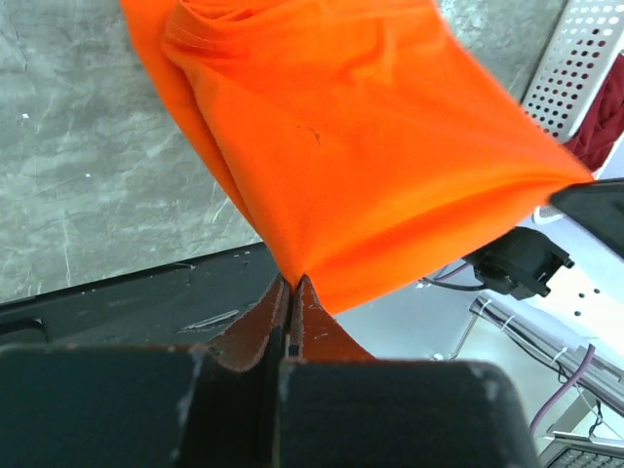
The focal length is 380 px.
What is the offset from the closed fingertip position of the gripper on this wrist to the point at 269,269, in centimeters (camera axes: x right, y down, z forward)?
(-3.4, 1.5, 22.5)

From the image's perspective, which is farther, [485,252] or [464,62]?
[485,252]

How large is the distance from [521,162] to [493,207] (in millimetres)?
34

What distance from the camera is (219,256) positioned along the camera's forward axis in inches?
13.00

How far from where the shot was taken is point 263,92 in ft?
0.72

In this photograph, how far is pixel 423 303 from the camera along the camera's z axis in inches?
26.70

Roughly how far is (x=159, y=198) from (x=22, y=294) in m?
0.11

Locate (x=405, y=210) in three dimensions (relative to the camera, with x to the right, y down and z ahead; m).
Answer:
(0.046, -0.013, 0.188)

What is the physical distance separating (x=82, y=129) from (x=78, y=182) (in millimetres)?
33

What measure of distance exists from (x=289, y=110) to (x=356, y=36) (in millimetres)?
80

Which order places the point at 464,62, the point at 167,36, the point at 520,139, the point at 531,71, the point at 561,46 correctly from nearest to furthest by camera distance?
the point at 167,36 → the point at 520,139 → the point at 464,62 → the point at 561,46 → the point at 531,71

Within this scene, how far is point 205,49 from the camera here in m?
0.21

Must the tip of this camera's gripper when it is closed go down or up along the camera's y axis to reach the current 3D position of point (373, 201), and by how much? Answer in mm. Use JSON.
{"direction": "up", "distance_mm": 34}

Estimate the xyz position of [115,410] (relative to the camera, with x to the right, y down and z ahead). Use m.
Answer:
(-0.016, 0.014, 0.031)

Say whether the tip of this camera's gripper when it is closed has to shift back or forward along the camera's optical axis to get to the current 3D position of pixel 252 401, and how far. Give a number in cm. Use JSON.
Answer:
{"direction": "back", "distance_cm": 9.9}

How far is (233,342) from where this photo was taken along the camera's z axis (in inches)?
3.17

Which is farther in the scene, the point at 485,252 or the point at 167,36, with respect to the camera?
the point at 485,252

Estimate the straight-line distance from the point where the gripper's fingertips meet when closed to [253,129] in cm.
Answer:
9.5

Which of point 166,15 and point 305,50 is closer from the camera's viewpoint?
point 166,15

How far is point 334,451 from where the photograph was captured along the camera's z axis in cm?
2.9

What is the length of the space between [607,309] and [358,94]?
1.334ft

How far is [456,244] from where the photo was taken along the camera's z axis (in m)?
0.20

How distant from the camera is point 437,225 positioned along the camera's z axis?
0.20 metres

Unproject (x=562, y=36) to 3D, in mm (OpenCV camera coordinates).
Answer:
(309, -246, 464)

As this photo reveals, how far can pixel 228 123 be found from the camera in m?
0.20

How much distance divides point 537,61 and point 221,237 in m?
0.47

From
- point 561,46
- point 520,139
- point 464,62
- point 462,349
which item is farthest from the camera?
point 462,349
